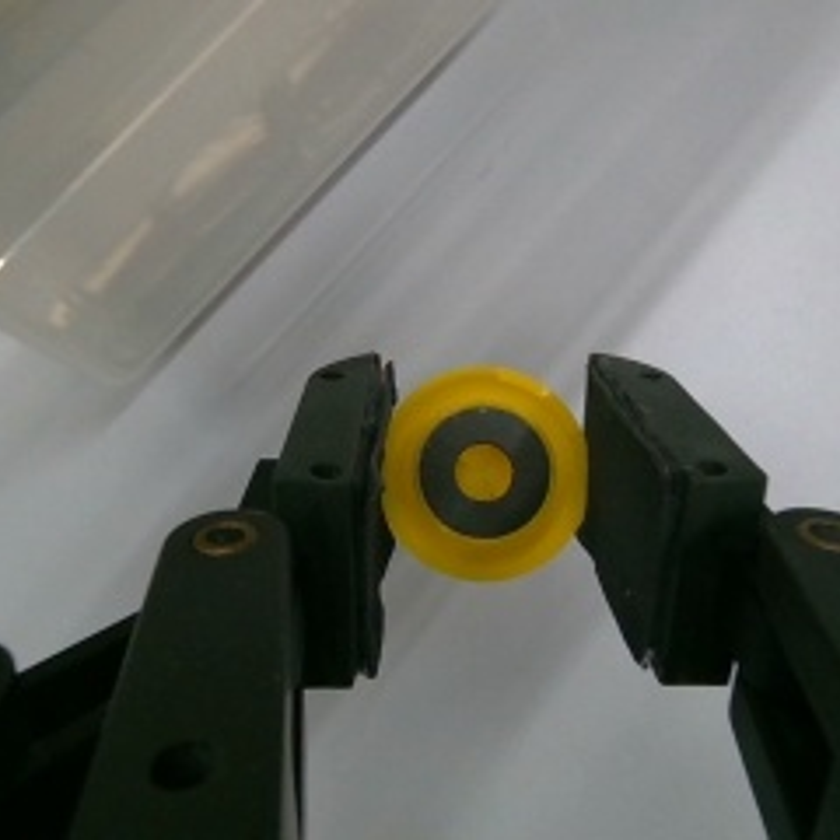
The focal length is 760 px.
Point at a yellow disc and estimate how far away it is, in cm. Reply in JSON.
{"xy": [477, 393], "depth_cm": 9.3}
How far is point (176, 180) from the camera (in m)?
0.157
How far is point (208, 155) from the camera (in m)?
0.158
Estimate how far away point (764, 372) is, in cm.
15.1
